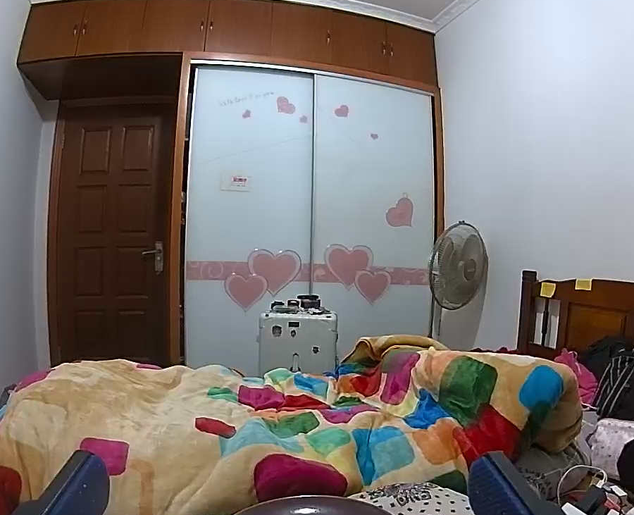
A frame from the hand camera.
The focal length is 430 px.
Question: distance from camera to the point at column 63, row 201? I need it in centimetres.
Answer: about 254.9 centimetres

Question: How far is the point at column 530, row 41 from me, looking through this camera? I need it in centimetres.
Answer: about 174.0 centimetres

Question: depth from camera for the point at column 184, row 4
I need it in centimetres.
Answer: about 217.1 centimetres

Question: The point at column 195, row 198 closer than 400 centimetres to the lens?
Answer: yes

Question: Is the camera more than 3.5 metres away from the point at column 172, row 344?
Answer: no

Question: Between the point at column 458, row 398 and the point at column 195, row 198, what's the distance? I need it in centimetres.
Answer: about 177.2 centimetres

